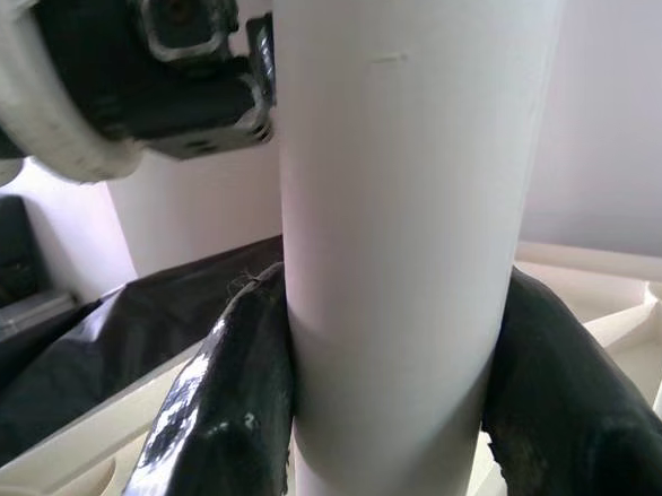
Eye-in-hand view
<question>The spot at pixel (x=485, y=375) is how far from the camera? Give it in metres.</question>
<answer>0.072 metres from the camera.</answer>
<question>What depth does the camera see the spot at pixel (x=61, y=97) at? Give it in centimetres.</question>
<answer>Looks like 8.5 centimetres.</answer>
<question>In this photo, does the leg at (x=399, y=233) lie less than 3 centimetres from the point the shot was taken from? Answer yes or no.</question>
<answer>No</answer>
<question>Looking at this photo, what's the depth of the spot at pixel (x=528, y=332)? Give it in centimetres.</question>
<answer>Close to 6.6 centimetres.</answer>
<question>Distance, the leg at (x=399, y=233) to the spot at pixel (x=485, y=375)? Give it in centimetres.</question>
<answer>Straight line: 3.0 centimetres.</answer>
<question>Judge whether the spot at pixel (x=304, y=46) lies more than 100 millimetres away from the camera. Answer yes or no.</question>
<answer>No</answer>
